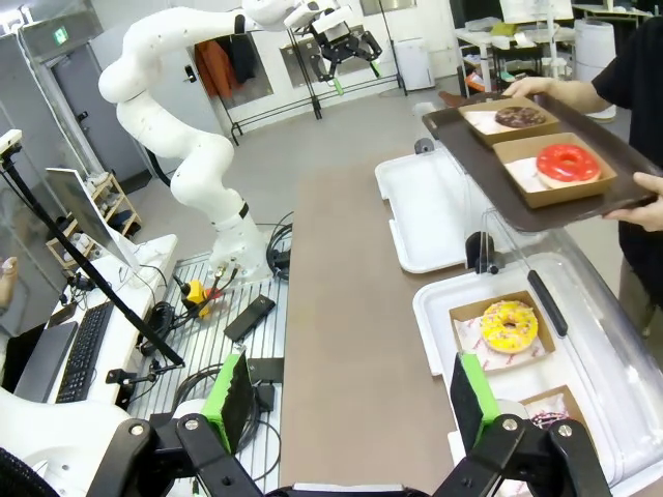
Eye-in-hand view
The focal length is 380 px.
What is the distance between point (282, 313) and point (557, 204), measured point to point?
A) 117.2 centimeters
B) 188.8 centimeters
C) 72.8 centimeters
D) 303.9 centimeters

C

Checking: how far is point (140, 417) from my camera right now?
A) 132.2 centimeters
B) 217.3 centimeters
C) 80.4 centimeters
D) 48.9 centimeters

C

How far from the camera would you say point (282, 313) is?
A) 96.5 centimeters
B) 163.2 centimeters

A

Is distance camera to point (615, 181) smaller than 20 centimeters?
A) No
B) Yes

A

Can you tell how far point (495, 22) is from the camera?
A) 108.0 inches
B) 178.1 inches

A

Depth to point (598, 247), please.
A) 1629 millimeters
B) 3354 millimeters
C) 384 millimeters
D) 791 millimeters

A

